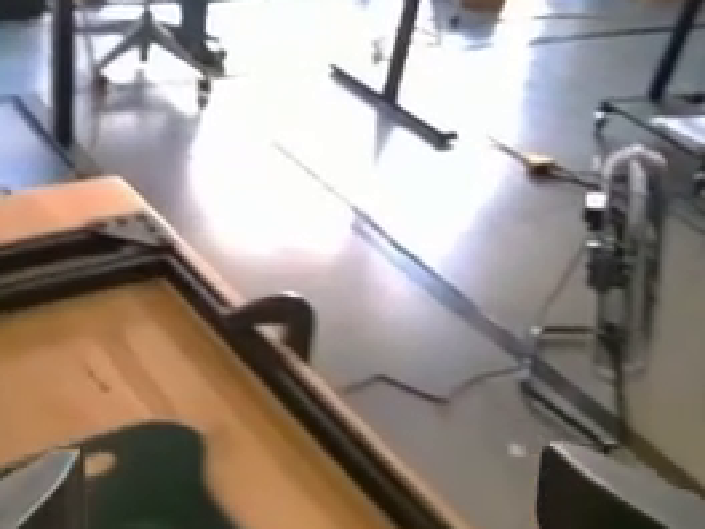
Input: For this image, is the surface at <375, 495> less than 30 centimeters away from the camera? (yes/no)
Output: no
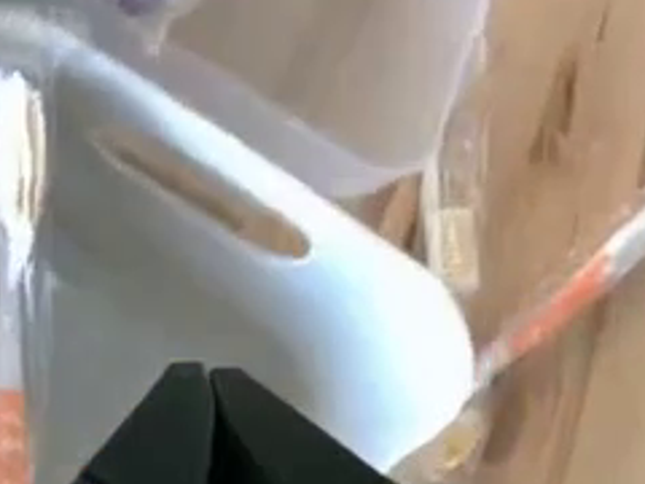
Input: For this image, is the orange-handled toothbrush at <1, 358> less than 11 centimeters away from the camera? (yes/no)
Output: no
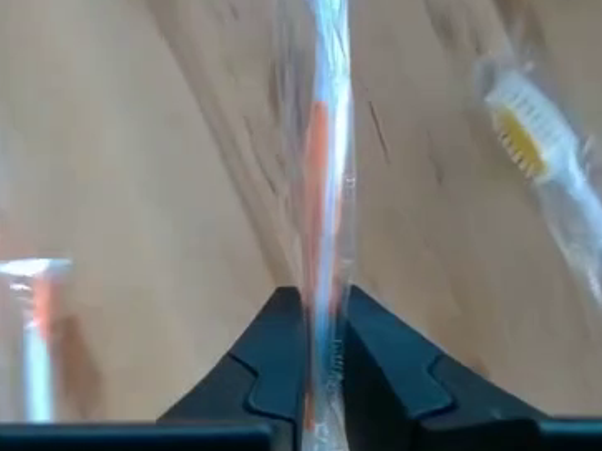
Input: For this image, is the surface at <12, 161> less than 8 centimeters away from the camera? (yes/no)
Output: no
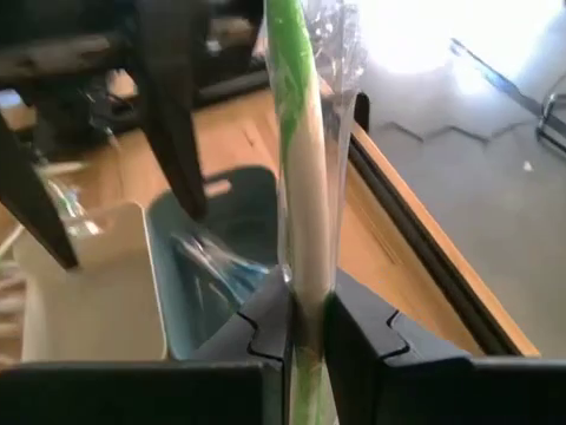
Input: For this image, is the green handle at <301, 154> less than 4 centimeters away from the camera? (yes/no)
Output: no
